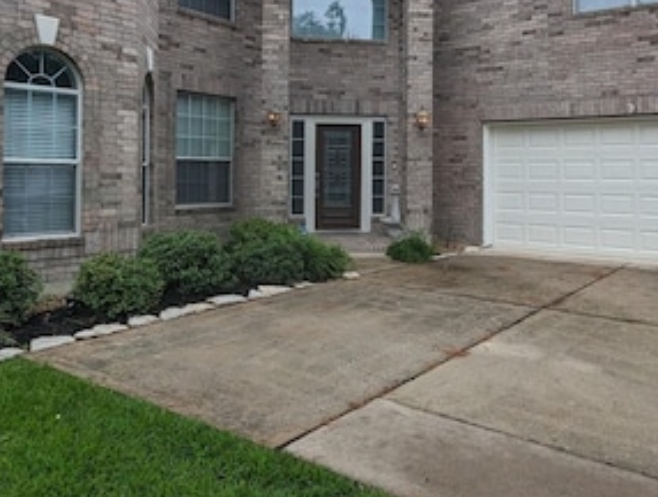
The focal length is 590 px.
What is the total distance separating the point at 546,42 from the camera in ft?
30.2

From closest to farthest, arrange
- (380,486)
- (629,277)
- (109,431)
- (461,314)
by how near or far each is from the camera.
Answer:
(380,486), (109,431), (461,314), (629,277)

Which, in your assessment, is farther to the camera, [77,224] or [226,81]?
[226,81]

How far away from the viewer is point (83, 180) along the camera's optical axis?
6906mm

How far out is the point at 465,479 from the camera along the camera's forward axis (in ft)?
9.98

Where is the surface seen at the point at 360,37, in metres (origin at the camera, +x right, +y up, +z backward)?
(0.59, 3.89, -10.25)

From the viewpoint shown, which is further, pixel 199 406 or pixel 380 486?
pixel 199 406

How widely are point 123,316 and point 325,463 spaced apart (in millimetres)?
3466

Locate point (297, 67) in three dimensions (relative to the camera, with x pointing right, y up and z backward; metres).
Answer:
(-0.53, 3.26, -10.10)

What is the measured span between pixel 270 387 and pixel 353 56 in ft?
24.4

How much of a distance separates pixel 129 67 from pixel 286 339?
4.13 meters

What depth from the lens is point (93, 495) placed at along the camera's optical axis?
9.57 ft

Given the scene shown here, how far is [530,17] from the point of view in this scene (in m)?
9.35

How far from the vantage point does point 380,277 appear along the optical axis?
8.05 m

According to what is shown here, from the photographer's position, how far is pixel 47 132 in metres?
6.62

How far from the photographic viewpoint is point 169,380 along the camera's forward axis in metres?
4.39

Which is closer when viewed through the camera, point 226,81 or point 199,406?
point 199,406

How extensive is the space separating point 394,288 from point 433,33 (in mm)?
5199

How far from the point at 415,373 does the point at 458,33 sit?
767cm

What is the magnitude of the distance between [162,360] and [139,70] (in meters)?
4.18

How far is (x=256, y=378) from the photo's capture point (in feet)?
14.5

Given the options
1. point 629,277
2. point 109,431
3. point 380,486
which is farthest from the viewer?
point 629,277

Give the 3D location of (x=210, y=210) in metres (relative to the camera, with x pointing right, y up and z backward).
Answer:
(-1.95, 0.73, -10.04)
